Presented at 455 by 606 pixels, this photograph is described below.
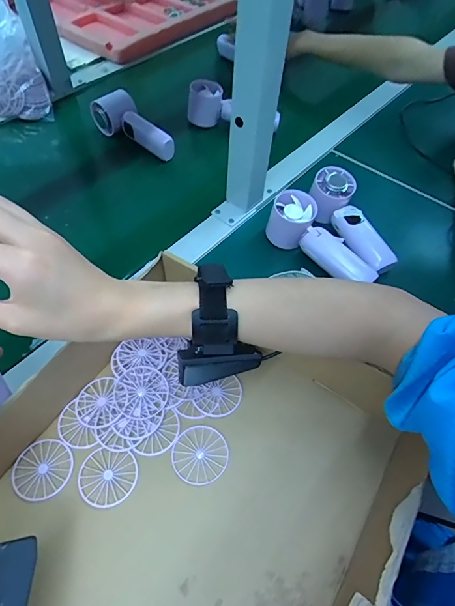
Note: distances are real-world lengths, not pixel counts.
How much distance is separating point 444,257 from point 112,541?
53.4 centimetres

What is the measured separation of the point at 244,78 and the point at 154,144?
236 mm

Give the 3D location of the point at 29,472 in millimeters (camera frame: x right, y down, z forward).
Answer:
(-174, 149, 339)

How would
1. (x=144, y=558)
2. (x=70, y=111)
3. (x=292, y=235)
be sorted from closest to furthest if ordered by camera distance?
1. (x=144, y=558)
2. (x=292, y=235)
3. (x=70, y=111)

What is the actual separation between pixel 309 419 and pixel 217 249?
27.2 cm

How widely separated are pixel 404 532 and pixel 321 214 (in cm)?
37.4

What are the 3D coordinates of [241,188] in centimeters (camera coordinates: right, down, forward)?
(1.9, -15.2, 51.3)

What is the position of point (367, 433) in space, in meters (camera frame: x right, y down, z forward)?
(0.136, 0.127, 0.375)

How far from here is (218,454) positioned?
0.354m

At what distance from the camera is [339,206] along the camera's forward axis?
1.649 feet

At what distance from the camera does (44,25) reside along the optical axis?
0.602 m

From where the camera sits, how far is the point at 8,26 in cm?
60.6

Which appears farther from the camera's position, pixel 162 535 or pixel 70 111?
pixel 70 111

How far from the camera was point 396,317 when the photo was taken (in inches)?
11.96

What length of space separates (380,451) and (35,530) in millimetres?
309

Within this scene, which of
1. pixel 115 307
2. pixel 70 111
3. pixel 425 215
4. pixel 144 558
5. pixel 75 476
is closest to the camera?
pixel 115 307

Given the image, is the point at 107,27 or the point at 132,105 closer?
the point at 132,105

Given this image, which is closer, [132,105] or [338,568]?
[338,568]

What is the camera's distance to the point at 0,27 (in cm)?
60.0

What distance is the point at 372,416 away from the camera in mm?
380

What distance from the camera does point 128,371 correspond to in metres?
0.383

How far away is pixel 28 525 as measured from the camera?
0.320 m

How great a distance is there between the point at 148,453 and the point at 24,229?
0.722 ft
